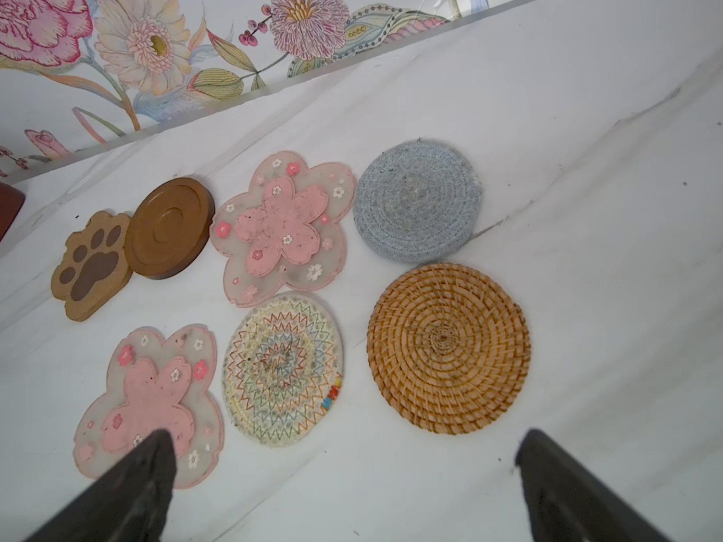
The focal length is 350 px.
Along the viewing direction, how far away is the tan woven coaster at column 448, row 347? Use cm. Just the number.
24.4
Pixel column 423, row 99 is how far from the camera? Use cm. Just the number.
32.6
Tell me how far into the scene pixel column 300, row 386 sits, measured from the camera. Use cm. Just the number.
26.5
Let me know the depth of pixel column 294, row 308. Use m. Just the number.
0.288
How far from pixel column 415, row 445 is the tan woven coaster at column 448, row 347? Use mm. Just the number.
63
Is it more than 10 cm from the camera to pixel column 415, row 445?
yes
